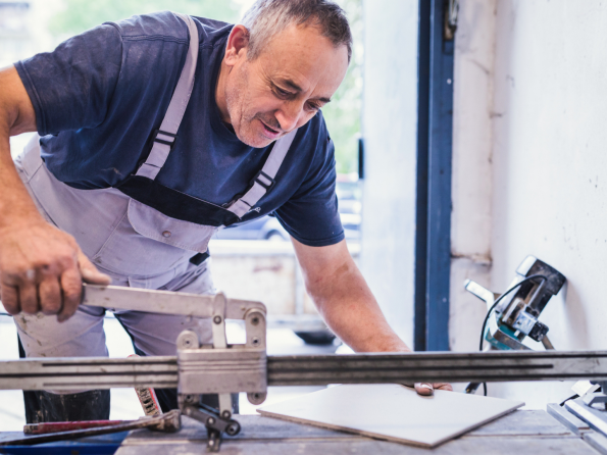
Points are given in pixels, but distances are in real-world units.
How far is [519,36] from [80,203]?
4.51 feet

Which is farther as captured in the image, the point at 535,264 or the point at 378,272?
the point at 378,272

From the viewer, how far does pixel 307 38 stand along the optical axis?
1049mm

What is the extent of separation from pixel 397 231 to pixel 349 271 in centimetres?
97

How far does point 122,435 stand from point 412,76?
1644mm

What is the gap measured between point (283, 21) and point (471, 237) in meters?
1.22

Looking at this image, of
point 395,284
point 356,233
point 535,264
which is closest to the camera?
point 535,264

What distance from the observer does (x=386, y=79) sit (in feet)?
7.95

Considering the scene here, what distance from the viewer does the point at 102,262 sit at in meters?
1.34

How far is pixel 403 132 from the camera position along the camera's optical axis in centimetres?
219

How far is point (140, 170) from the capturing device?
1.16m

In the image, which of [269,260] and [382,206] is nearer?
[382,206]

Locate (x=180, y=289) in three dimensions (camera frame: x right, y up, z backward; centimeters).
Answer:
(-33, -17, -152)

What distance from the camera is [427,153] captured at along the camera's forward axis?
2.04 meters

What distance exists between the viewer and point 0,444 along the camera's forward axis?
0.81 m

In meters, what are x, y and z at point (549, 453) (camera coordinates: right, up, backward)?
(0.34, -0.31, -0.79)

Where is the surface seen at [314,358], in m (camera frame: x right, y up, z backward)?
(0.02, -0.19, -0.82)

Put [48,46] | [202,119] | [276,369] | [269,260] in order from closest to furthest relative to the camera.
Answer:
[276,369] < [202,119] < [269,260] < [48,46]

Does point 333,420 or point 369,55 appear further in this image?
point 369,55

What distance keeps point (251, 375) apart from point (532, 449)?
41 centimetres

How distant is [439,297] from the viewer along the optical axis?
2.04 m

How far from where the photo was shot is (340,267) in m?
1.38

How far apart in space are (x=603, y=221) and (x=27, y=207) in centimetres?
118
